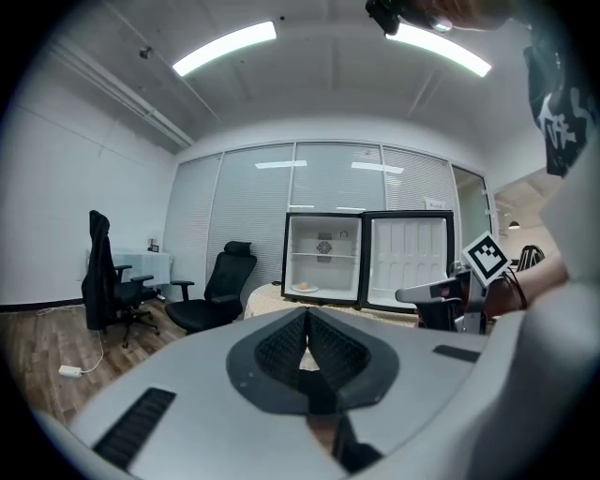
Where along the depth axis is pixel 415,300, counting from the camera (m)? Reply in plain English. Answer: It's about 0.18 meters away.
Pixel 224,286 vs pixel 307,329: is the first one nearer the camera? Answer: no
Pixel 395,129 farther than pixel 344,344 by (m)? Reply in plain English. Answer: By about 1.39 meters.
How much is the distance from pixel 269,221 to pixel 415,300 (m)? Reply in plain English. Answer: Looks like 1.55 meters.
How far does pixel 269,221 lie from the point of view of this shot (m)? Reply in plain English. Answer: The depth is 1.59 meters.
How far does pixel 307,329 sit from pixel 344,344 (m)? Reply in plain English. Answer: Roughly 0.04 meters in a straight line.
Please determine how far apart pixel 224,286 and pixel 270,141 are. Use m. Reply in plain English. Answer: Somewhere around 1.89 meters.
